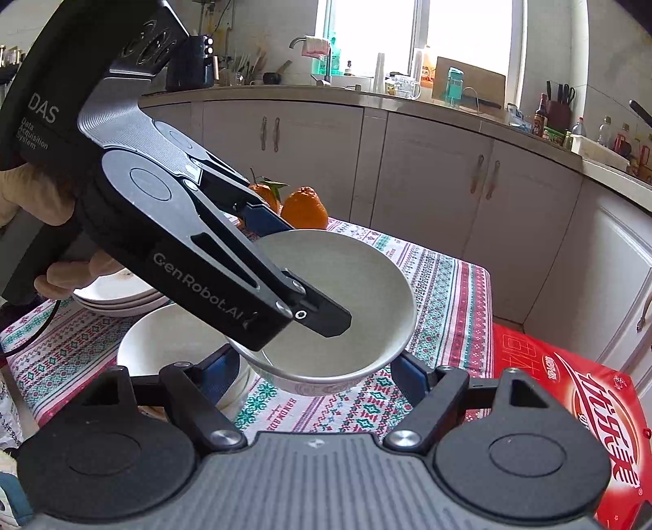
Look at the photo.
Depth-wise, the spot at 568,296 exceeds the spot at 98,387 by 670 millimetres.
Measured from the camera, the spot at 281,19 is 1229 millimetres away.
Of the two, the spot at 365,411 and the spot at 504,333, the one nearest the camera is the spot at 365,411.
